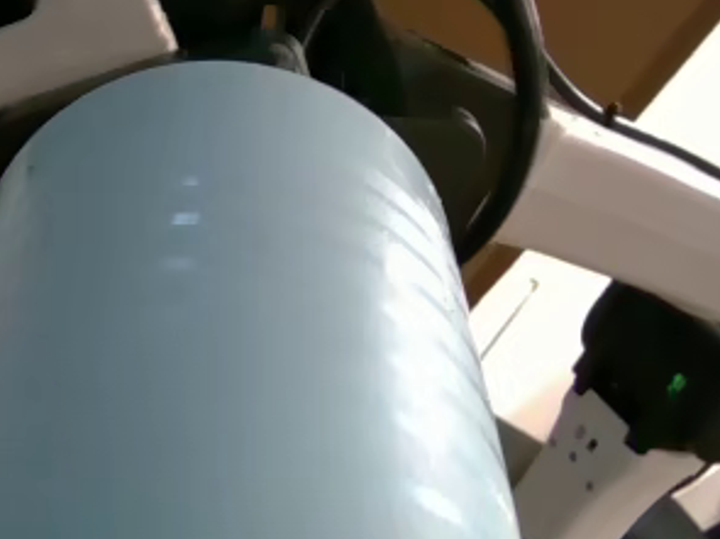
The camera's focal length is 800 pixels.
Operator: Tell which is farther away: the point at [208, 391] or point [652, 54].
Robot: point [652, 54]
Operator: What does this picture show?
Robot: A smooth, shiny pale blue-grey rounded object fills much of the view up close, with white and black robot parts, dark cables and a small green light around it.
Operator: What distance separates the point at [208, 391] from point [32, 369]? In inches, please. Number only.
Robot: 0.7
